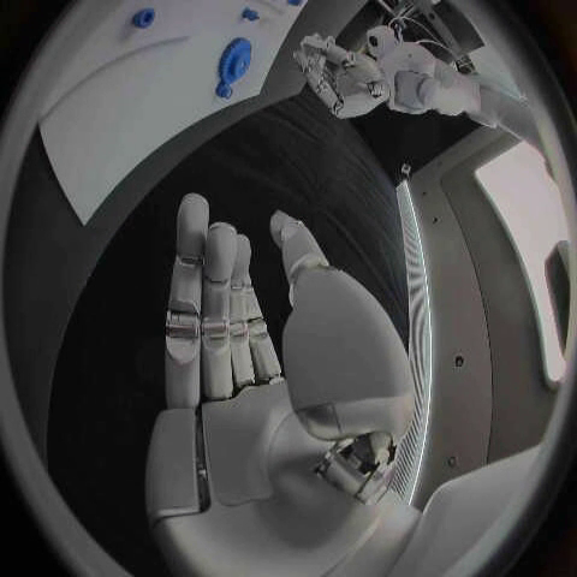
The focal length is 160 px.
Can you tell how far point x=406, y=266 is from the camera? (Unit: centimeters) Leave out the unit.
157.2
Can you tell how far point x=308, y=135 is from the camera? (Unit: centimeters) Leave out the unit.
106.2
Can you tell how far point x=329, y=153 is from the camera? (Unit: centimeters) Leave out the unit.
116.5
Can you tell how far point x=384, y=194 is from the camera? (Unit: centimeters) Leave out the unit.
169.6
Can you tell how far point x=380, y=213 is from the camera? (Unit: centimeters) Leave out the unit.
145.4
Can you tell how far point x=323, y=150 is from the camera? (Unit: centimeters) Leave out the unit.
112.4
